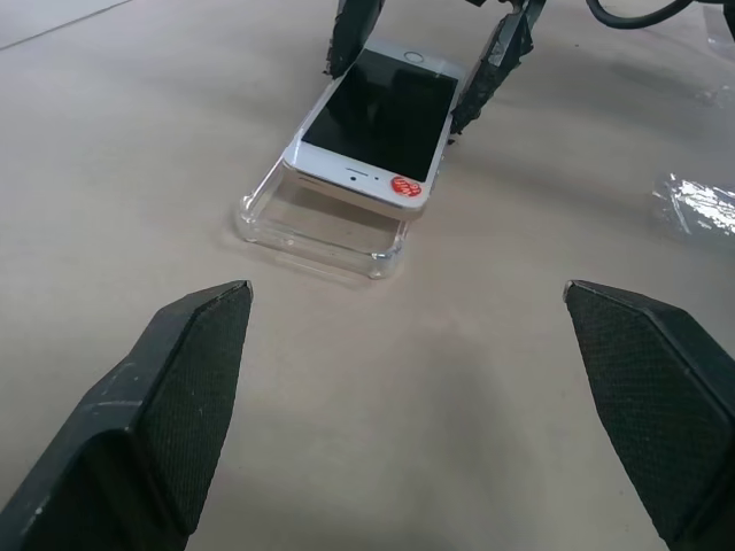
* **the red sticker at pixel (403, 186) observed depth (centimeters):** 16.1
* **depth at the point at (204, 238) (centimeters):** 14.6
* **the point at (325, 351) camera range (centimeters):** 12.6
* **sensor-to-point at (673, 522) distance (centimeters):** 6.5
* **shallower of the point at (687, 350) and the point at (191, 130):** point at (687, 350)
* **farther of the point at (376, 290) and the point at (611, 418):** point at (376, 290)
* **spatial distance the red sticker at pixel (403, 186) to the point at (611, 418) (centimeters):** 10.3
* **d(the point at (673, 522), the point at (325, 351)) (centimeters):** 8.5
